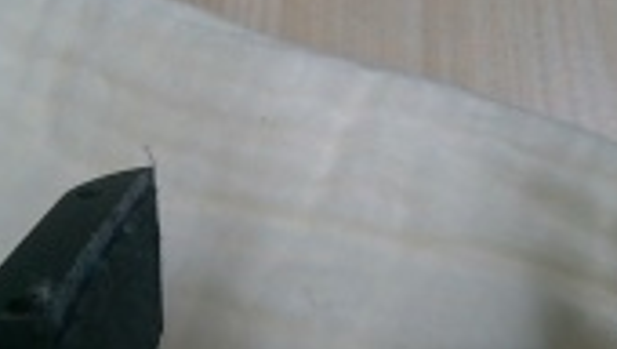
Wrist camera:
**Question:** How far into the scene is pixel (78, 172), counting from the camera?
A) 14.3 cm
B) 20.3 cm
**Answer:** A) 14.3 cm

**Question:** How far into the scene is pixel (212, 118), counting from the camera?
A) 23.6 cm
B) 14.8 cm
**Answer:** B) 14.8 cm

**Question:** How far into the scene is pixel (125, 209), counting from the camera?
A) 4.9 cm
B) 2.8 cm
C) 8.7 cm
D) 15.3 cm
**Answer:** C) 8.7 cm

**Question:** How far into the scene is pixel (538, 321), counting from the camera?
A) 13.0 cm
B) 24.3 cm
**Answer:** A) 13.0 cm

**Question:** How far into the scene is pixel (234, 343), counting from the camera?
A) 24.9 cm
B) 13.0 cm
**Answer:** B) 13.0 cm

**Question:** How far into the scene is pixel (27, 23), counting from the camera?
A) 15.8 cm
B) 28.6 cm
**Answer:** A) 15.8 cm

